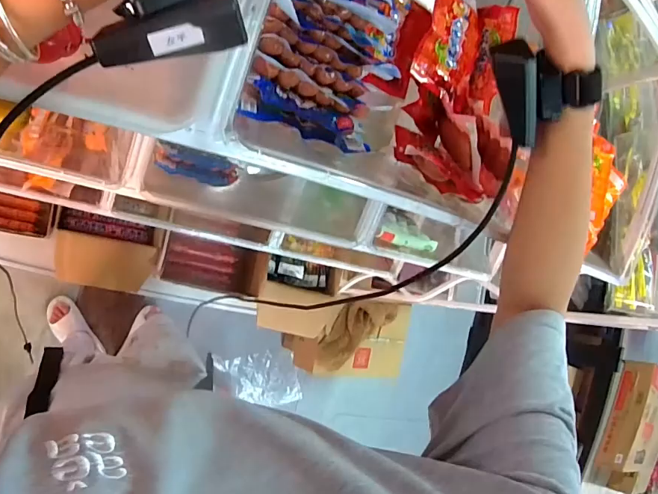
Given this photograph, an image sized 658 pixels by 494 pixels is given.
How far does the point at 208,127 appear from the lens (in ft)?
0.779

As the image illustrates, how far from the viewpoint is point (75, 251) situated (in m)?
0.779

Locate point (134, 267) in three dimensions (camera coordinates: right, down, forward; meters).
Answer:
(-0.385, 0.045, 0.861)

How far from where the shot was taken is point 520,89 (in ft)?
0.906

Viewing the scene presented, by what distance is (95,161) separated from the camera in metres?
0.664

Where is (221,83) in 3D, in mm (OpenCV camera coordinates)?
(-54, -87, 229)

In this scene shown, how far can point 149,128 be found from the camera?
220 millimetres

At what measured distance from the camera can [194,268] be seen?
932 mm

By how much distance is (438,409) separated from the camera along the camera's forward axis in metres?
0.385

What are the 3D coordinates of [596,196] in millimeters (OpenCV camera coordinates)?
(347, -51, 511)

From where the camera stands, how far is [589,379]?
1595 millimetres

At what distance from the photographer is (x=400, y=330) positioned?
1.424m
